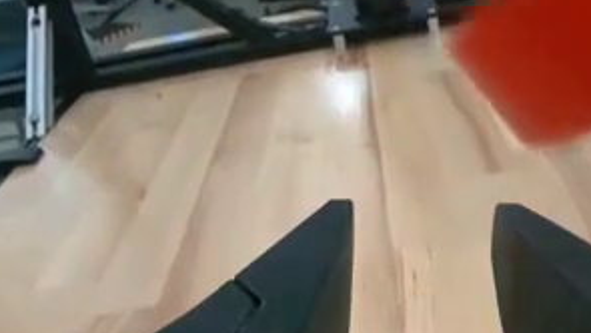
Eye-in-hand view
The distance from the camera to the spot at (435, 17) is 70.1 cm.
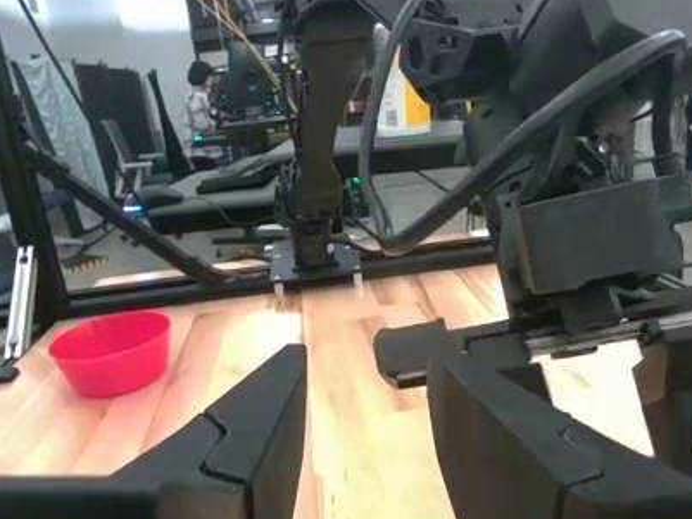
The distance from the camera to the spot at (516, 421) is 7.4 cm.
